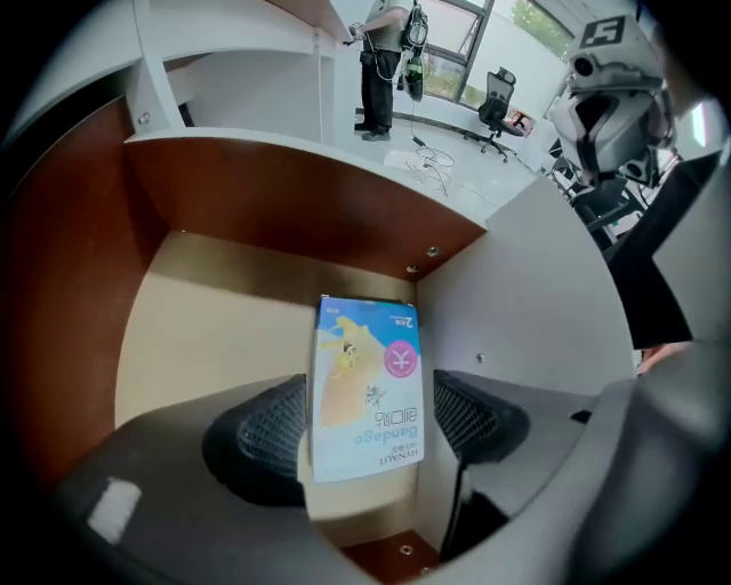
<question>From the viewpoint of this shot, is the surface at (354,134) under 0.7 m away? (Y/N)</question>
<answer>N</answer>
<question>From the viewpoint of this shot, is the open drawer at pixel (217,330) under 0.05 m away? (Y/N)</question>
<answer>N</answer>
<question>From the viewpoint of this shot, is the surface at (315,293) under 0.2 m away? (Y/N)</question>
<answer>Y</answer>
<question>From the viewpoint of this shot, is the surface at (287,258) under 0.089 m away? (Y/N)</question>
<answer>N</answer>
